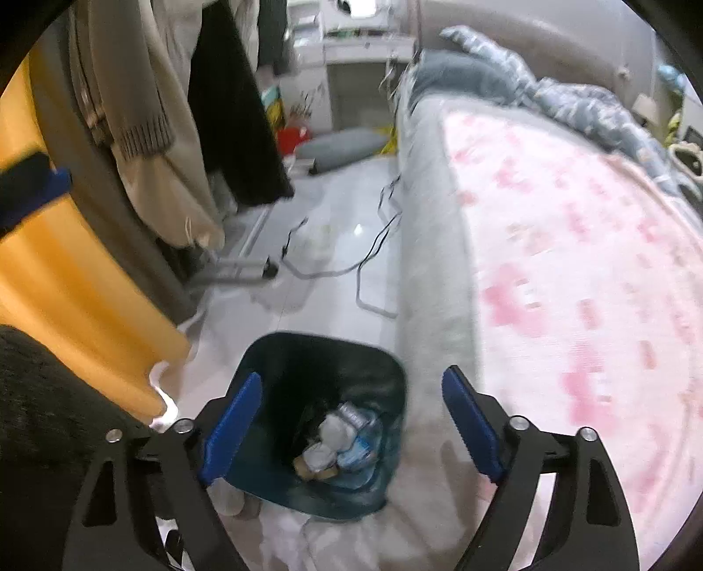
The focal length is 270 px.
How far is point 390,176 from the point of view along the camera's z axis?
45.03 inches

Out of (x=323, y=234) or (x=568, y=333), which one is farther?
(x=323, y=234)

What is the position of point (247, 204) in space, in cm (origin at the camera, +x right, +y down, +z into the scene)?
(-24.2, -21.4, 57.5)

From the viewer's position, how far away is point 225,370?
2.092ft

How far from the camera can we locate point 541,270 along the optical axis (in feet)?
0.63

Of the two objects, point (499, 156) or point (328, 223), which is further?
point (328, 223)

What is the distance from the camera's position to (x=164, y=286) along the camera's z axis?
23.49 inches

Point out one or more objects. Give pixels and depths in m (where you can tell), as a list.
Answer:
- clear plastic bottle [360,439]
- dark teal trash bin [387,377]: 0.377 m

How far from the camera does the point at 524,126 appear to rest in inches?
18.05

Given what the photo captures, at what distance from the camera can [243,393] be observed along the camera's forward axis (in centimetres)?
9.1

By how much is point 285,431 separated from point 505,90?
48.10 inches

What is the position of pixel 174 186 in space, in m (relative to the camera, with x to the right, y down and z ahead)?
(-0.323, -0.202, 0.388)

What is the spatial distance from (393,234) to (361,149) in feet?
2.13

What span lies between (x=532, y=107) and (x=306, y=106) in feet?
3.98

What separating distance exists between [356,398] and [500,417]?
48.6 cm

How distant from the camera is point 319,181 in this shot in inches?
45.82

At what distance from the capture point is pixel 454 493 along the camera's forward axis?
0.416 ft

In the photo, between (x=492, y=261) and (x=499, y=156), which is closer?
(x=492, y=261)
